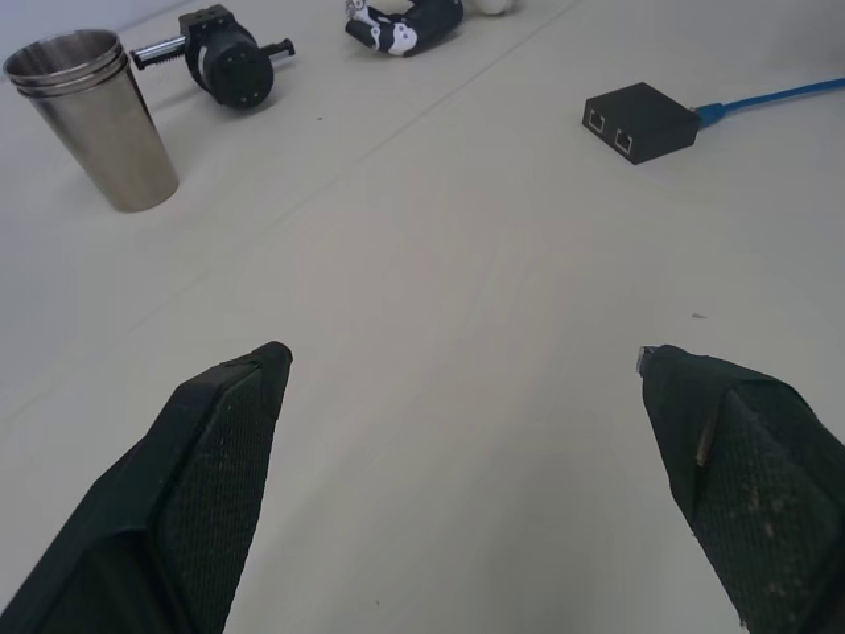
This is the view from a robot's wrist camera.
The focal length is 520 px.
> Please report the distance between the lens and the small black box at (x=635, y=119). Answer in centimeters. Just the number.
31.5
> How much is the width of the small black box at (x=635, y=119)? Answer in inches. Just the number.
2.5
